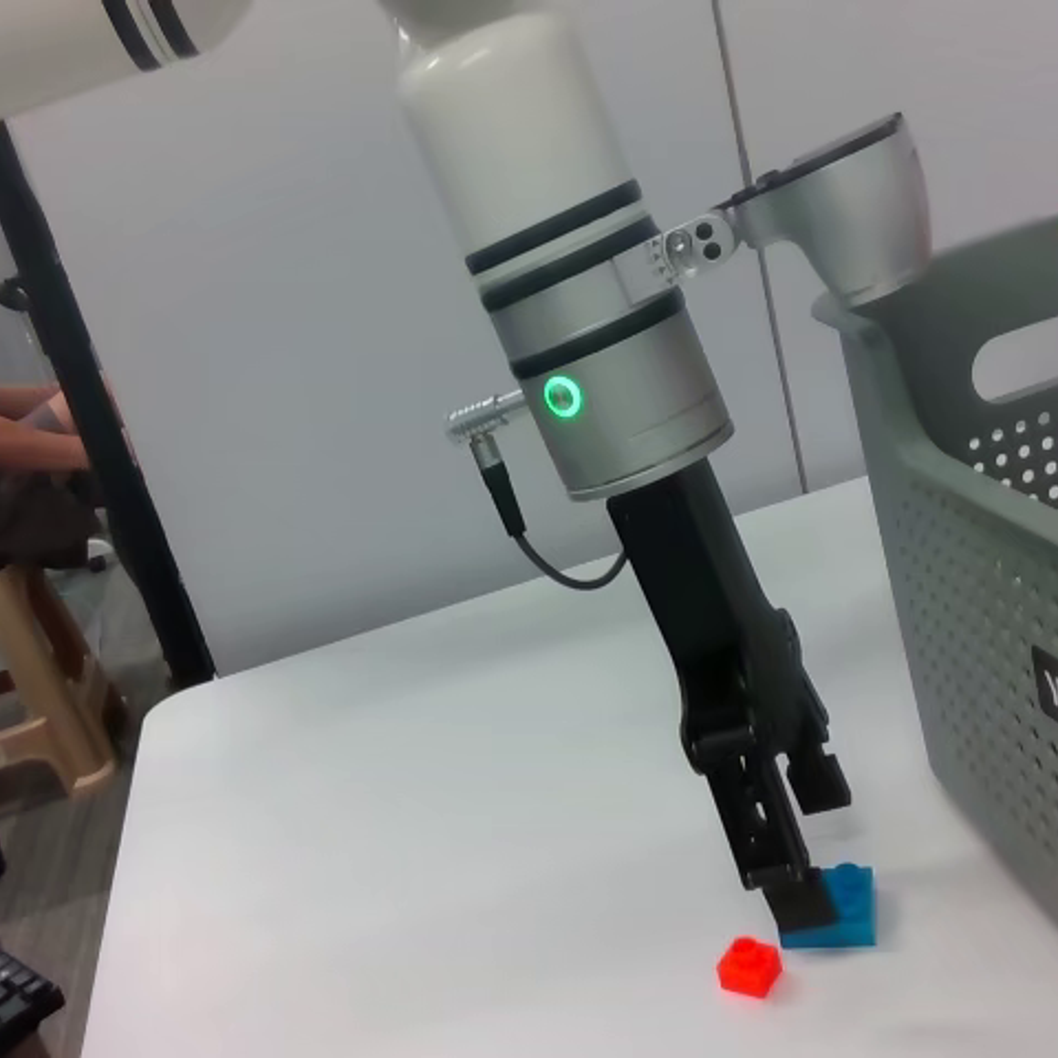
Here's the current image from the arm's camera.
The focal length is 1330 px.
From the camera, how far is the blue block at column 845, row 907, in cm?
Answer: roughly 45.3 cm
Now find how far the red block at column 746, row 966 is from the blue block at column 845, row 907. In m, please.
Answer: roughly 0.042 m
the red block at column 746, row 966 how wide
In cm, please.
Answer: roughly 1.9 cm
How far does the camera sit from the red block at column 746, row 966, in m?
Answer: roughly 0.437 m
